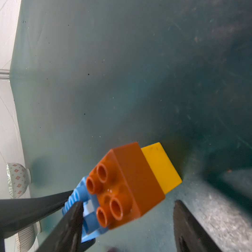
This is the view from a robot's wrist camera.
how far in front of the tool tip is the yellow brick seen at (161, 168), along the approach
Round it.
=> Approximately 3 cm.
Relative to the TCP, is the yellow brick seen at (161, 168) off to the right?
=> Yep.
